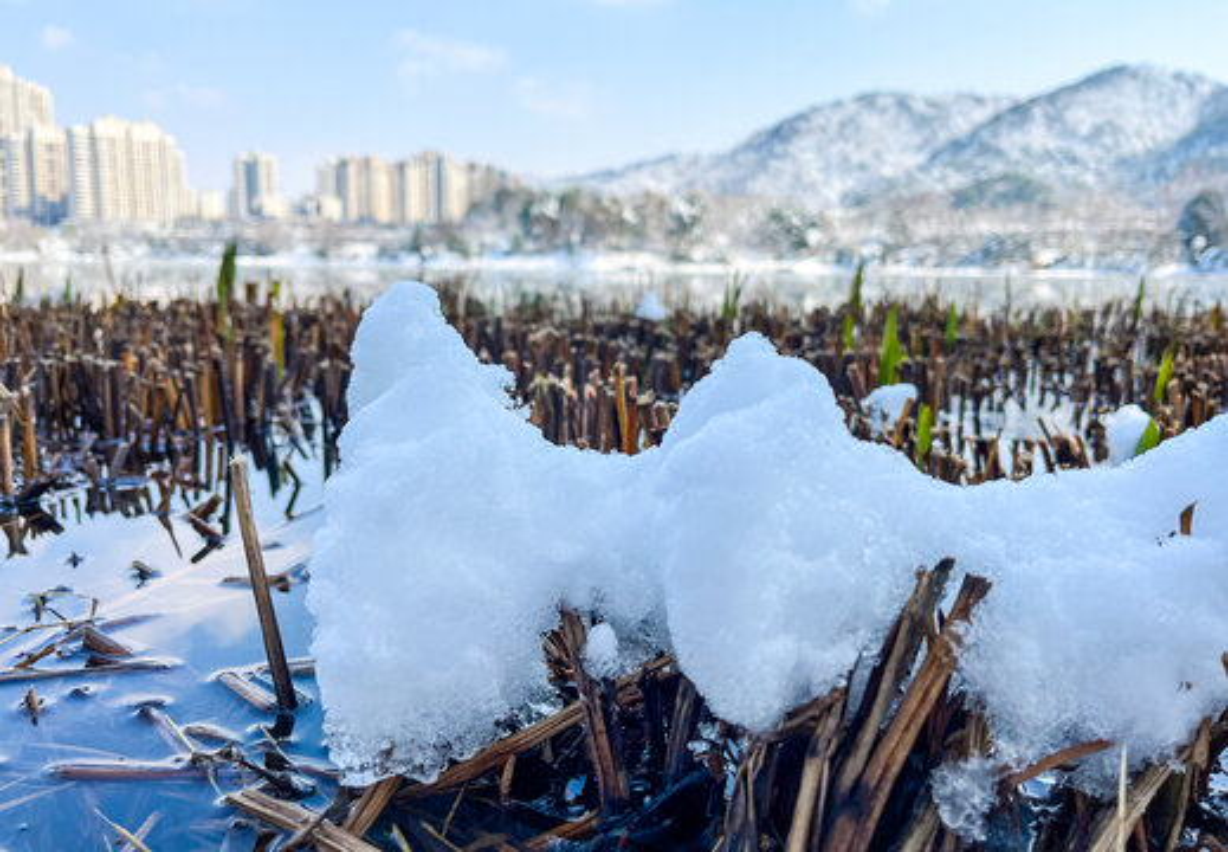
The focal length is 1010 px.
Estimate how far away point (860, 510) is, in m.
0.463
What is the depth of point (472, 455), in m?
0.505
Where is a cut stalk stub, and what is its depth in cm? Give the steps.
Position in the image: (261, 588)
Endpoints: (235, 460), (287, 708)
Apparent size = √((287 − 235)² + (708 − 460)²) = 253 px
Physical size ≈ 16.0 cm
Depth = focal length × physical size / apparent size = 1010 × 16.0 / 253 = 63.9 cm
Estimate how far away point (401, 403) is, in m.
0.537
